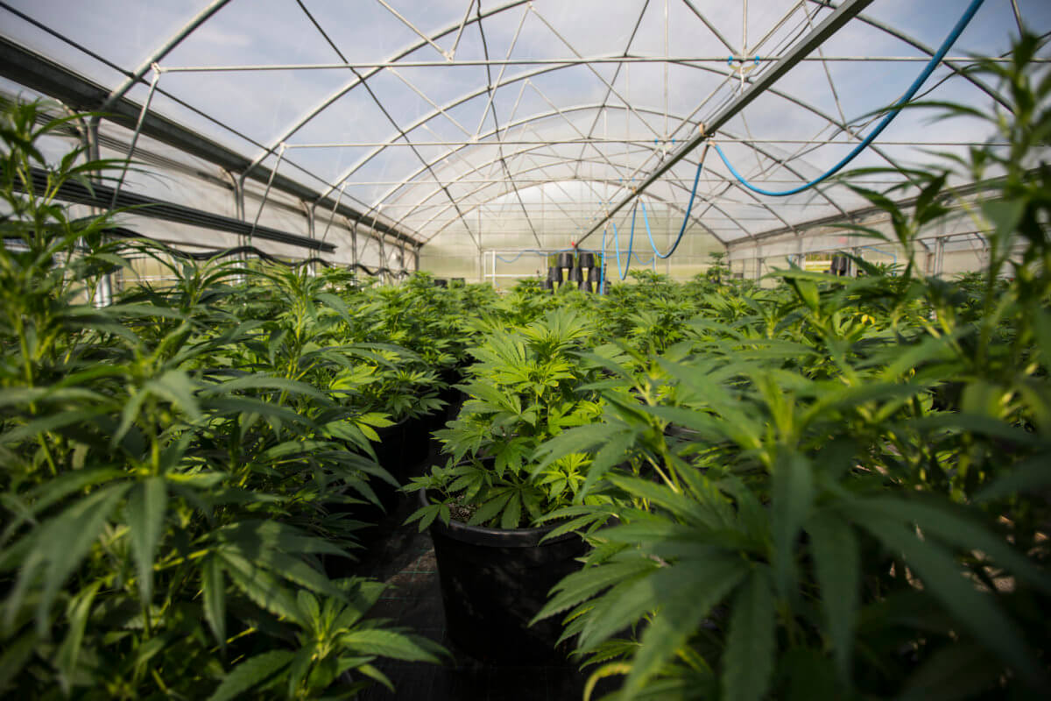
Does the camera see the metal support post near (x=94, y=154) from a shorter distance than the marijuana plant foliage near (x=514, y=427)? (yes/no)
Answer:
no
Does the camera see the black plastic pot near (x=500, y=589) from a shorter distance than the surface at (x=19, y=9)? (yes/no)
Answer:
yes
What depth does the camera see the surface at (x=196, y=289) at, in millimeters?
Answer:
1068 millimeters
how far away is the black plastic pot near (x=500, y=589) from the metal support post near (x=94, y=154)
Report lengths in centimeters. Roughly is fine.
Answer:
361 centimeters
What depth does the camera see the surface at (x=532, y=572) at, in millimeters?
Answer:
1302 millimeters
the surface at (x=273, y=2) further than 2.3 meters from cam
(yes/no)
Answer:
yes
